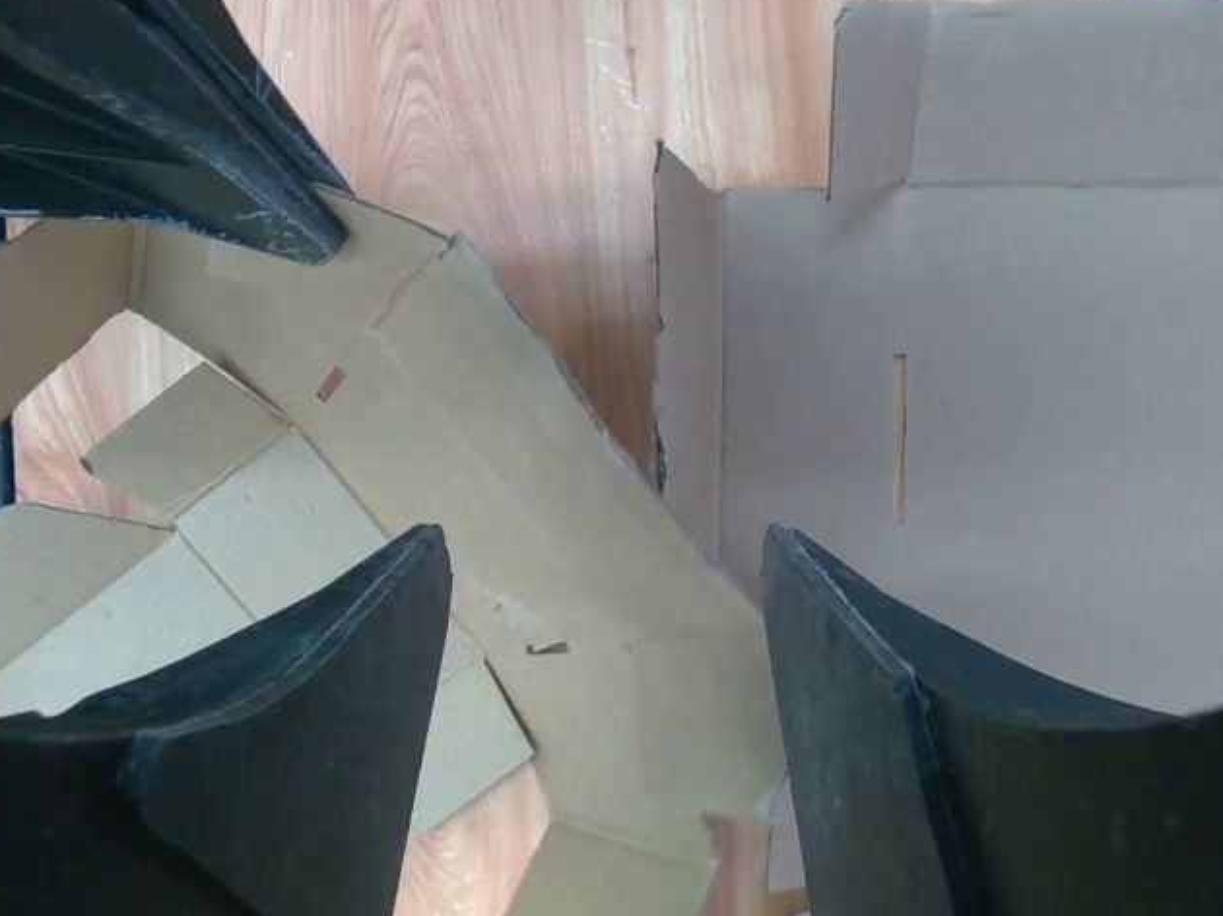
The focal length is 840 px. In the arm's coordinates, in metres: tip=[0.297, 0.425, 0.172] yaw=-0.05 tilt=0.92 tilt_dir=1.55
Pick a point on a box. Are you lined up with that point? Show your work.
Box: at (616, 621)
Spot straight below the gripper: (588, 533)
Gap right in the image ≈ 0.005 m
Gap up in the image ≈ -0.024 m
Image right, in the arm's axes = (cos(yaw), sin(yaw)) = (cos(-0.05), sin(-0.05)) = (0.999, -0.050)
Image up, in the arm's axes = (-sin(yaw), cos(yaw)) = (0.050, 0.999)
Move = gap right * image right + gap up * image up = 0.005 * (0.999, -0.050) + (-0.024) * (0.050, 0.999) = (0.004, -0.024) m
Target = tip + move = (0.297, 0.425) + (0.004, -0.024) = (0.301, 0.401) m
Length of the move = sqrt(0.004^2 + (-0.024)^2) = 0.024 m
Lined up (within 0.02 m)? 0.024 >= 0.02, so no
